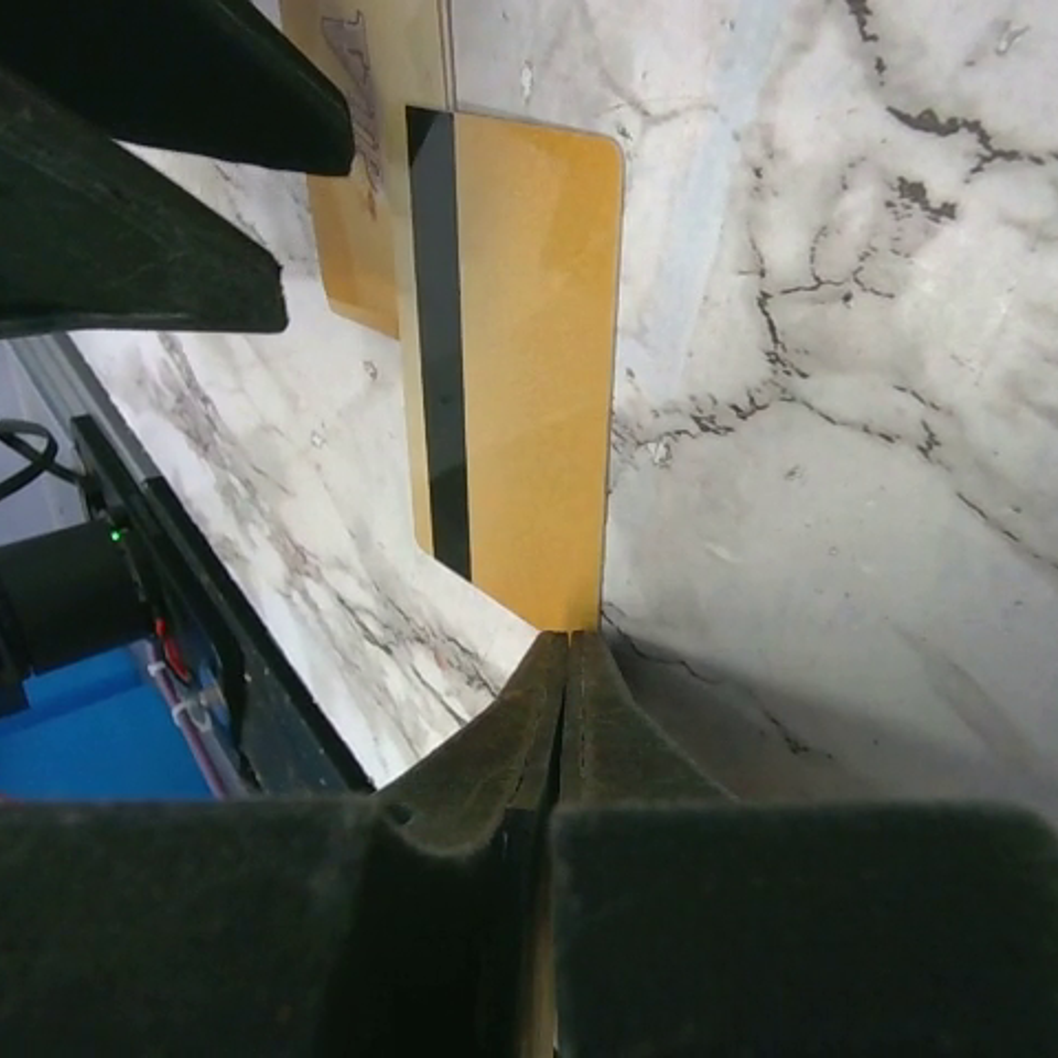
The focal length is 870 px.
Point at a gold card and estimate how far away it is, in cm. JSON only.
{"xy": [514, 199], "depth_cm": 12.8}
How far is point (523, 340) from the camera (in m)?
0.14
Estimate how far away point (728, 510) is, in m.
0.12
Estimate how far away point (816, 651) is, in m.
0.11
